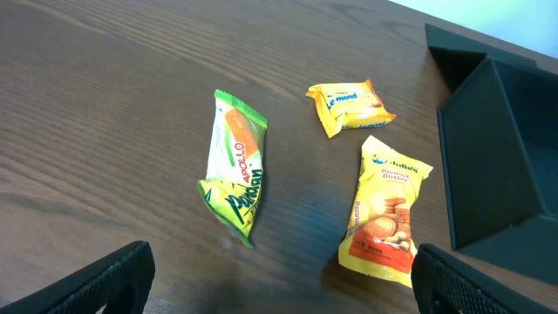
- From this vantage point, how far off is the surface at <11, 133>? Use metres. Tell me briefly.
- 0.22 m or so.
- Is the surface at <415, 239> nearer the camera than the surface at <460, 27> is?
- Yes
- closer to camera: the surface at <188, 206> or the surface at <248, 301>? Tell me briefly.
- Closer: the surface at <248, 301>
